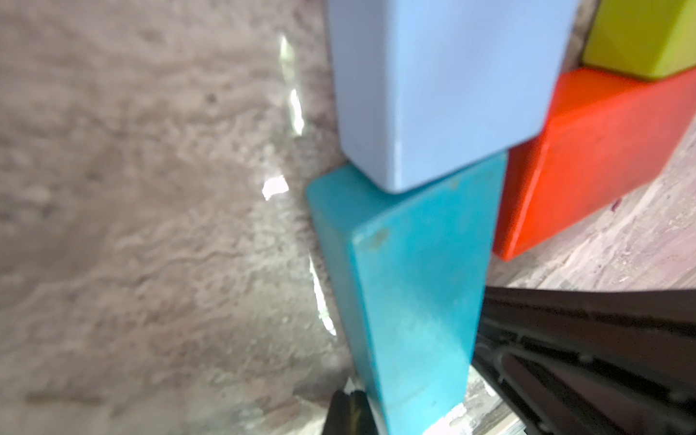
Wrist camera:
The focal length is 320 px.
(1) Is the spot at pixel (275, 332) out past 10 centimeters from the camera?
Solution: no
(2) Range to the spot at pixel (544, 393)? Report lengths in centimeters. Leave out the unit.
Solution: 8.8
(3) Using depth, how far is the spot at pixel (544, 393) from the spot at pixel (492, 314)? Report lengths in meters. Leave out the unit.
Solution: 0.024
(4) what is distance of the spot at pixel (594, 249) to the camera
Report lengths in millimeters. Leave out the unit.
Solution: 141
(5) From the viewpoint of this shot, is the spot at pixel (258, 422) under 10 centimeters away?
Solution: yes
